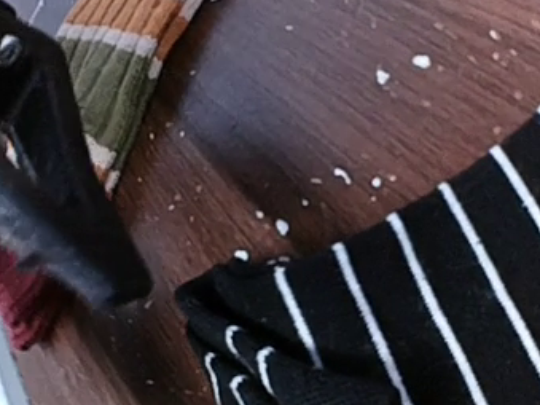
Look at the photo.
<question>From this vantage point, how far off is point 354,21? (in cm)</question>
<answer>12.7</answer>
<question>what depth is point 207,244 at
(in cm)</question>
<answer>13.7</answer>
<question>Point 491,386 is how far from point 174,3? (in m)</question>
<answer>0.143</answer>
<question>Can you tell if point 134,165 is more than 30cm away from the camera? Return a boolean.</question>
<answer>False</answer>
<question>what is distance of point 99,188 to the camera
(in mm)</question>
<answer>102</answer>
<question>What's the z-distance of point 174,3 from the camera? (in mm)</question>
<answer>164</answer>
